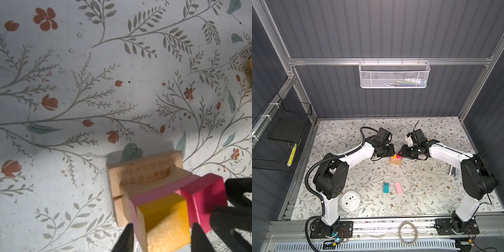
nearest pick (the spot at 208,152, the orange wooden cube at 163,228) - The orange wooden cube at 163,228
depth at the spot at 10,109 - 5.9 in
viewer distance to the spot at 167,134 - 7.2 in
